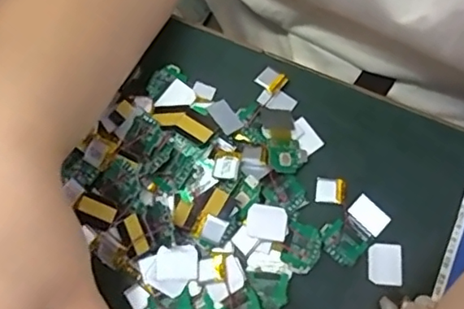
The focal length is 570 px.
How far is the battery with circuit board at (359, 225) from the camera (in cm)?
31.7
